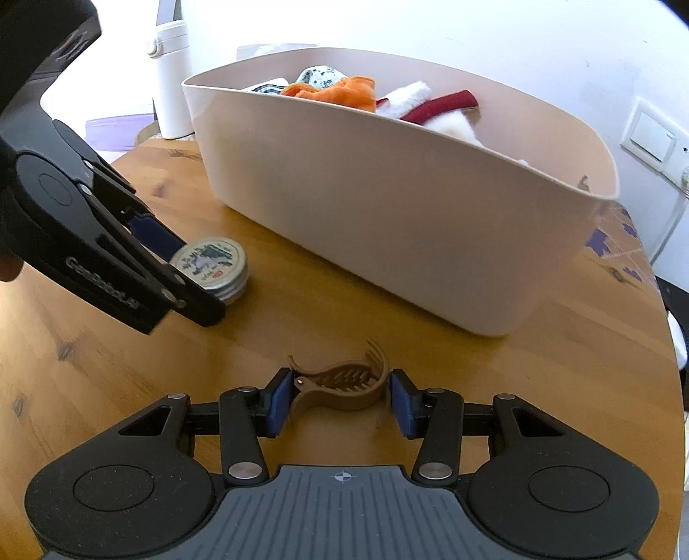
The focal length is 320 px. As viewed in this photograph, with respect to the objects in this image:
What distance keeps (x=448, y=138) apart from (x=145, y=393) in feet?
0.640

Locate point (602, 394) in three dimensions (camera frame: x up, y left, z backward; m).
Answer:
(-0.061, -0.179, -0.160)

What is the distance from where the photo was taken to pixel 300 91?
149mm

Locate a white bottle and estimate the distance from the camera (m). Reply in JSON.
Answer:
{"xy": [172, 82], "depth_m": 0.306}

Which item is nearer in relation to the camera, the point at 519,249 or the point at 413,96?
the point at 519,249

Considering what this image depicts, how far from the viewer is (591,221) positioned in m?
0.096

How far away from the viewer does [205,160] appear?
21.4cm

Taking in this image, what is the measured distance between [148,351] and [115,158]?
68.0 cm

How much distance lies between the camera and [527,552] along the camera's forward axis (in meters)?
0.033

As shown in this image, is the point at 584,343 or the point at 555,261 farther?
the point at 584,343

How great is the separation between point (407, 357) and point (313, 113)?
5.32 inches

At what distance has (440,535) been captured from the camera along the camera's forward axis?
0.041 metres

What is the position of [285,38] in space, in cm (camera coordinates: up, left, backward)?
(41.8, 8.6, -37.3)

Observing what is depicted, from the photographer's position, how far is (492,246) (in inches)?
4.94

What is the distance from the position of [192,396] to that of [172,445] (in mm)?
106

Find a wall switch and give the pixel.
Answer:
[650,135]

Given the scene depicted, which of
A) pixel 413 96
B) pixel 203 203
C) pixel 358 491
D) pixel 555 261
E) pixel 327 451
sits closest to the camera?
pixel 358 491

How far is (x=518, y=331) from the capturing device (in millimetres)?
191

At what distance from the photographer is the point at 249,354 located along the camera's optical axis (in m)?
0.177
